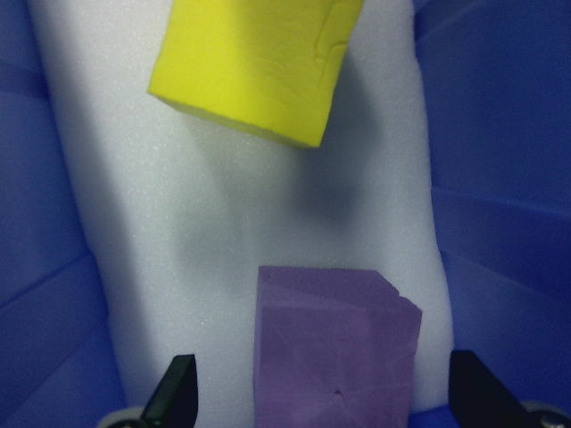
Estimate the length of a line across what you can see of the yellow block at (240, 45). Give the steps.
True size: about 5.6 cm
Opposite edges: (167, 23), (338, 75)
Size in the image = sqrt((338 - 167)^2 + (75 - 23)^2) = 179 px
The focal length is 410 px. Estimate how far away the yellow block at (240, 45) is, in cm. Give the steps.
Distance from the camera = focal length * true size / size in the image = 410 * 5.6 / 179 = 12.8 cm
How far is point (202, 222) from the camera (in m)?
0.20
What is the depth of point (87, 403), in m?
0.17
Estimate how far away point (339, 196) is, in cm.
20.4
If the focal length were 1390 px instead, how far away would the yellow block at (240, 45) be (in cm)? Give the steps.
Distance from the camera = focal length * true size / size in the image = 1390 * 5.6 / 179 = 43.5 cm
